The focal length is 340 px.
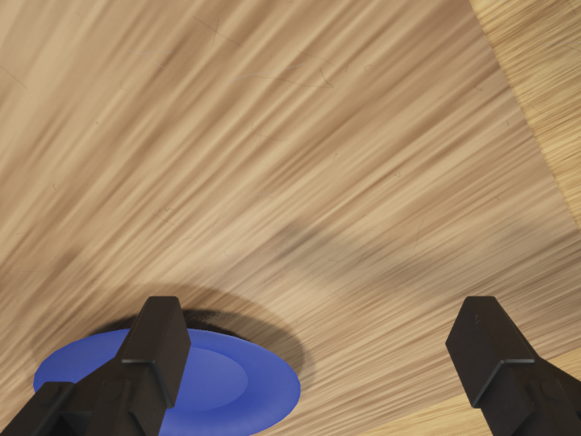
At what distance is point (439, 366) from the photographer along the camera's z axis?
26.2 centimetres

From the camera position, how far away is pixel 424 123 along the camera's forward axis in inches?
5.30

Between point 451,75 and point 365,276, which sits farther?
point 365,276

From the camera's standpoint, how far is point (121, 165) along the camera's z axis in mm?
136

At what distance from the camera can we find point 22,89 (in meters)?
0.116

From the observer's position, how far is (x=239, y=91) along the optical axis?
12.2 centimetres

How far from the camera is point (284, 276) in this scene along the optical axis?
0.606 feet

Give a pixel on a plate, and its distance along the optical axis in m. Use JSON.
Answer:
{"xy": [211, 385], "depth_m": 0.246}

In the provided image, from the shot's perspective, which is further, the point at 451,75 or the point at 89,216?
the point at 89,216

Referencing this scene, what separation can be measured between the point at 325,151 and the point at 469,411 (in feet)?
1.060

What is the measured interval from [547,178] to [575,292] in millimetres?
107

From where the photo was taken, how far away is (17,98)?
118mm

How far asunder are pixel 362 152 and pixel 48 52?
116 mm

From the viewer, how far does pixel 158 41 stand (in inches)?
4.33

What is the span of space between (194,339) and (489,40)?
196 mm

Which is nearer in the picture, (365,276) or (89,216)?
(89,216)

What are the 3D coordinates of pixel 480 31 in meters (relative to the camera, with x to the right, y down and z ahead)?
(0.064, -0.063, 0.115)

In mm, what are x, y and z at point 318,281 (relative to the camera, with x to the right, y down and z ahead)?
(16, 35, 189)
